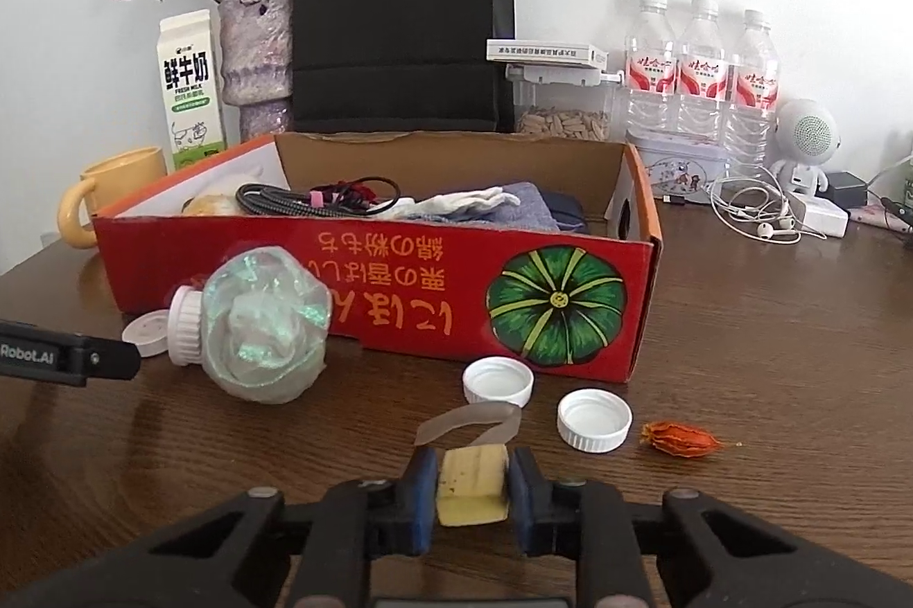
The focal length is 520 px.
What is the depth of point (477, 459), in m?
0.13
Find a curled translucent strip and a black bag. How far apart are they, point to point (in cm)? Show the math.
Curled translucent strip: at (502, 415), depth ~ 20.9 cm
Black bag: at (403, 10), depth ~ 48.0 cm
Difference across the image ~ 40.0 cm
Depth difference = 48.0 - 20.9 = 27.1 cm
Straight-line distance = sqrt(difference across the image**2 + depth difference**2) = sqrt(40.0**2 + 27.1**2) = 48.3 cm
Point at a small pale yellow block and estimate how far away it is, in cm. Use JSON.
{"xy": [472, 491], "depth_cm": 12.0}
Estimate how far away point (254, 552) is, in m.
0.07
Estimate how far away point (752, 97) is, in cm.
48.0
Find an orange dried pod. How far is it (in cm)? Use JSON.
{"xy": [680, 437], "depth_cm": 19.0}
